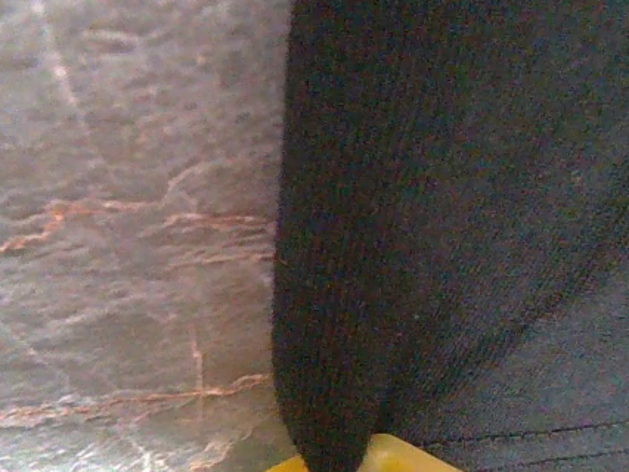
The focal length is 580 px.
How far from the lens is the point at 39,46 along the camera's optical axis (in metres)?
0.048

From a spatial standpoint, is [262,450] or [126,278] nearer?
[126,278]

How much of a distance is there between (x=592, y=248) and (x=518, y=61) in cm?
3.0

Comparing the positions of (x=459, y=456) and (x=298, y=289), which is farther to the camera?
(x=459, y=456)

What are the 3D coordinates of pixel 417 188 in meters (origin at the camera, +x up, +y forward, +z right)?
(0.005, 0.062, 0.011)

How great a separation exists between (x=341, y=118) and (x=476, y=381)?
49mm

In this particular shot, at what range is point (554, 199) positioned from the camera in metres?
0.068

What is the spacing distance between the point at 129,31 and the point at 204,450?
6.3 cm

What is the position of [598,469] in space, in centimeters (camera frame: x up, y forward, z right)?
(-4.8, 11.5, 5.8)

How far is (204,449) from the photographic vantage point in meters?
0.087

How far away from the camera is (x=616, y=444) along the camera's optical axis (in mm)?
109

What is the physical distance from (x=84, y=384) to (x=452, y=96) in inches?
2.20

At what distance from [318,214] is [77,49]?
0.088 feet

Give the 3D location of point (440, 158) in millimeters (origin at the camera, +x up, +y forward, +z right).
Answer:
(8, 61, 13)

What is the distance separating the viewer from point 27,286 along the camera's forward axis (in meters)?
0.062

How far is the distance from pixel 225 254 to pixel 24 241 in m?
0.020

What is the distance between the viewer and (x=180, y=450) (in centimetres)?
8.6

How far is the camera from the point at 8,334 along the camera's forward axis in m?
0.066

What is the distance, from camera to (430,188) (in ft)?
0.206

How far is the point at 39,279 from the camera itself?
6.2 cm

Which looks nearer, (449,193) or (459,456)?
(449,193)
